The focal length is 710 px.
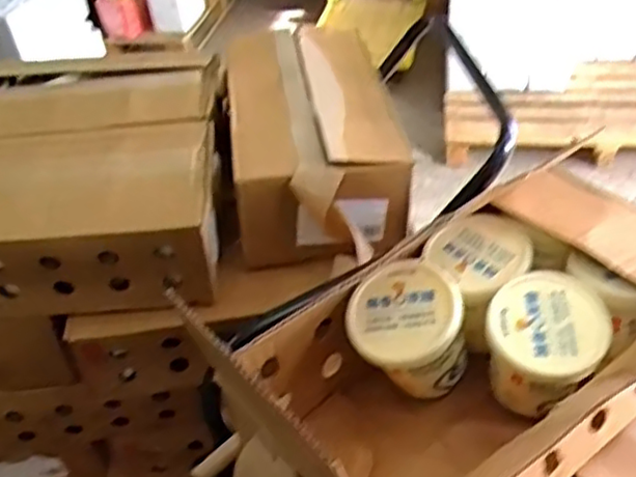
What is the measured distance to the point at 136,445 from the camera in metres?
1.187

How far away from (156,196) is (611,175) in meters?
1.726

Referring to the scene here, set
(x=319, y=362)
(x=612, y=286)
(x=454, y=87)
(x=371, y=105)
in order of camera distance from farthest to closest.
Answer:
(x=454, y=87) → (x=371, y=105) → (x=319, y=362) → (x=612, y=286)

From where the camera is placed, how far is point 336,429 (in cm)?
78.3

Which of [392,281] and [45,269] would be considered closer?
[392,281]

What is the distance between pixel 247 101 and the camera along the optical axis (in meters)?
1.132

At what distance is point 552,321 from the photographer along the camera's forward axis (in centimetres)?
69.0

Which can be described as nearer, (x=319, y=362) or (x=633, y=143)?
(x=319, y=362)

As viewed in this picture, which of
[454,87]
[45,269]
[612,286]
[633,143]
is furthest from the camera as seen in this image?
[454,87]

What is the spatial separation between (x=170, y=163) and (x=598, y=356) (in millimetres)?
641

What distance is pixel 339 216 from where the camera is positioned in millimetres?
981

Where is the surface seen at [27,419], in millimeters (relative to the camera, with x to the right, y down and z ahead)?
(-445, 278, 1106)

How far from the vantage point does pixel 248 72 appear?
1221 millimetres

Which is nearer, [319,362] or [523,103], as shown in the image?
[319,362]

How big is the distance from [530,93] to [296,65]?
1.489 m

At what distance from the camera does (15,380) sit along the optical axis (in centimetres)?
106.1

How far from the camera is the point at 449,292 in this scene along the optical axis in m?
0.710

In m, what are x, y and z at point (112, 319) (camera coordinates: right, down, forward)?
(-0.280, 0.111, 0.980)

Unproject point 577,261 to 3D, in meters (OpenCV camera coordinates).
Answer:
(0.279, 0.025, 0.746)

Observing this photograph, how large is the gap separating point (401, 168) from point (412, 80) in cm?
185.1

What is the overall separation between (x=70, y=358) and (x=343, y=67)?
0.635m

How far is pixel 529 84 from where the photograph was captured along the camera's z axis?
2484 mm

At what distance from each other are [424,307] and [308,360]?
0.149 metres
